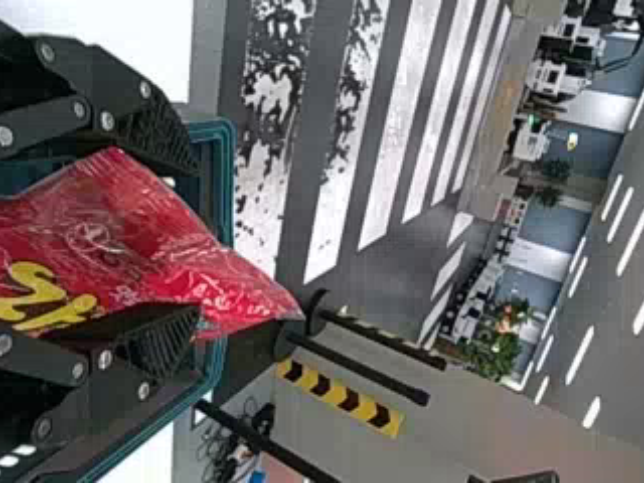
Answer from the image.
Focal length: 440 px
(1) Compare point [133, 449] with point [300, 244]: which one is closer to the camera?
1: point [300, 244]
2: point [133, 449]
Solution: 2: point [133, 449]
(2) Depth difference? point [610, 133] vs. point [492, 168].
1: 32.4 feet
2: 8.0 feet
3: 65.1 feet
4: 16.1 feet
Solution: 4: 16.1 feet
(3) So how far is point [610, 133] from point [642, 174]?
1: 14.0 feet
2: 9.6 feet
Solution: 1: 14.0 feet
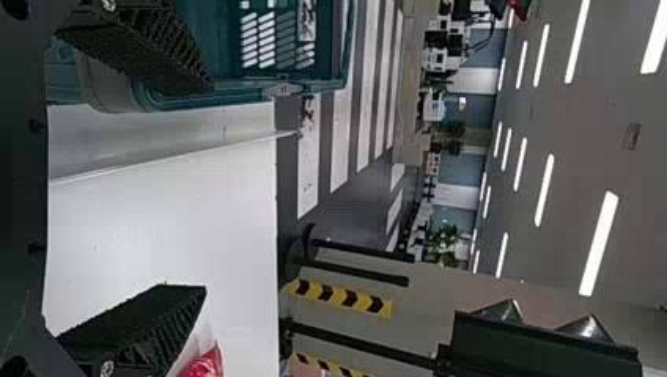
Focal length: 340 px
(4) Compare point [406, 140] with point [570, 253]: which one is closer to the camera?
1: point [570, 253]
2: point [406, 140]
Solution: 1: point [570, 253]
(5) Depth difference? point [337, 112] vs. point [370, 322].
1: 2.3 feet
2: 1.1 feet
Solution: 1: 2.3 feet
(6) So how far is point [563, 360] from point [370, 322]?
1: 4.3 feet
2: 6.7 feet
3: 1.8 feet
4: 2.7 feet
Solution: 1: 4.3 feet
